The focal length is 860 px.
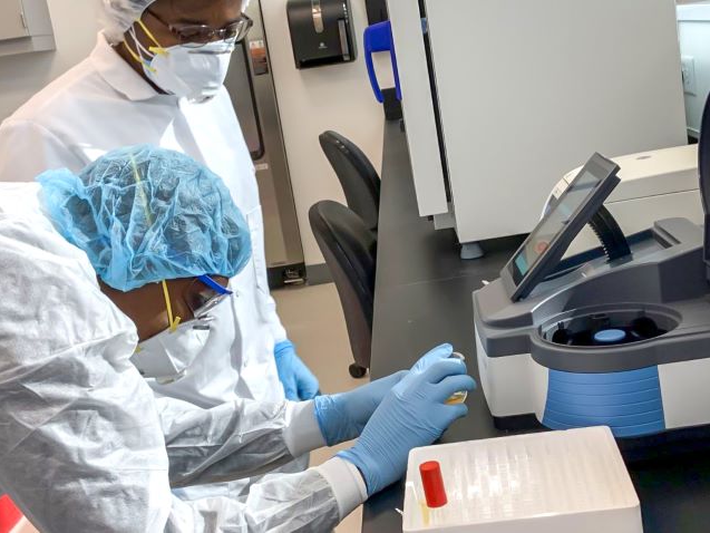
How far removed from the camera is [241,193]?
6.43ft

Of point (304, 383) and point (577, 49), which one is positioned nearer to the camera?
point (577, 49)

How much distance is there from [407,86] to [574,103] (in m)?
0.29

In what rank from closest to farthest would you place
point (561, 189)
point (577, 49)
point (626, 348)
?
point (626, 348)
point (561, 189)
point (577, 49)

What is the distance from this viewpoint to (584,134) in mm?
1478

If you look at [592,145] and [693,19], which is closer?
[592,145]

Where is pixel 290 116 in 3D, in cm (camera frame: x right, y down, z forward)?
(-31, -73, 420)

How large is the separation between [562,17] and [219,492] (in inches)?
40.0

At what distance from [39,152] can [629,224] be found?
980mm

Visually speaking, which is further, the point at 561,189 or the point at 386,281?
the point at 386,281

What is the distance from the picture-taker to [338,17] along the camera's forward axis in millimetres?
3943

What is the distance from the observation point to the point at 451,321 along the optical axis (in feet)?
4.46

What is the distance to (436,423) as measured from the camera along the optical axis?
1.01 metres

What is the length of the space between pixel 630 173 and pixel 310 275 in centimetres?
324

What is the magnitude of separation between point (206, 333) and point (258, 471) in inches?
12.2

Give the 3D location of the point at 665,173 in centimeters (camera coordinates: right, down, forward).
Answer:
(45, -13, 122)

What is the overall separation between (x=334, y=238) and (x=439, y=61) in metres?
0.66

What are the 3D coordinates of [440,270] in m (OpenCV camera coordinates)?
(0.16, 0.01, 1.63)

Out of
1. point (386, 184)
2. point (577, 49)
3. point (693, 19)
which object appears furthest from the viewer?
point (386, 184)

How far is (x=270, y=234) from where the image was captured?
171 inches

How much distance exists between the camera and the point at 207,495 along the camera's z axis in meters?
1.52

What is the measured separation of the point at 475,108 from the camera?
1487 mm

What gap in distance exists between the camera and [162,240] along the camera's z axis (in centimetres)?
111
